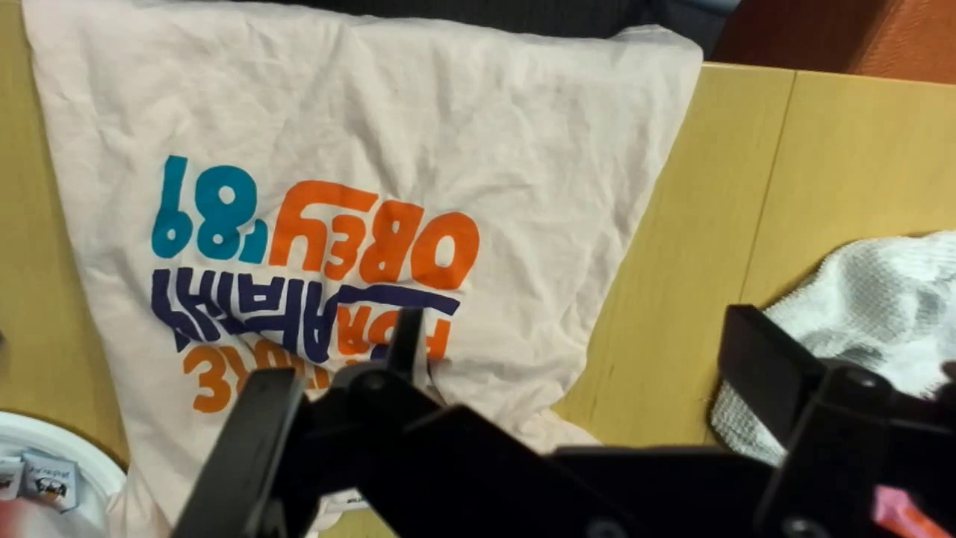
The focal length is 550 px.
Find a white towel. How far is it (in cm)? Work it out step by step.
Pixel: (330, 169)
Edges: (79, 270), (661, 168)
Apparent size = √((661 - 79)² + (270 - 168)²) = 591 px
Physical size ≈ 34.9 cm
Distance = focal length · physical size / apparent size = 550 · 34.9 / 591 = 32.5 cm
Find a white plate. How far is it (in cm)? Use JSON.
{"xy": [31, 434], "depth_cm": 31.5}
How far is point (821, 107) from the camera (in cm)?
37.5
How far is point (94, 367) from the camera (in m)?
0.322
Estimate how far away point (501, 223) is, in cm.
34.8
